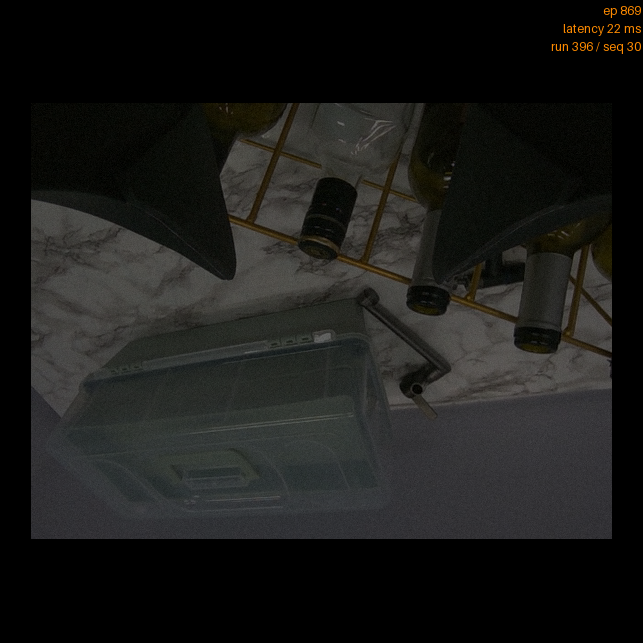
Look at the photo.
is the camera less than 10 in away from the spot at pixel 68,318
nope
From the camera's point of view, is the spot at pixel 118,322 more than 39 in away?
nope
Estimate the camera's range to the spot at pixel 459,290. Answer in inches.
19.3 in
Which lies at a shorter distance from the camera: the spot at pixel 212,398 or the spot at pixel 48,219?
the spot at pixel 212,398
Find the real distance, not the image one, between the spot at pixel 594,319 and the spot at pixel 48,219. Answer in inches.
30.4 in
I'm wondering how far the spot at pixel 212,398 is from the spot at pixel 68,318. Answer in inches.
14.2 in
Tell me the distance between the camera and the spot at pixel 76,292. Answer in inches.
21.8 in
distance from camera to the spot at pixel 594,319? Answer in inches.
19.5 in
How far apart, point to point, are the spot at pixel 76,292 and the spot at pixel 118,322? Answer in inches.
3.0 in
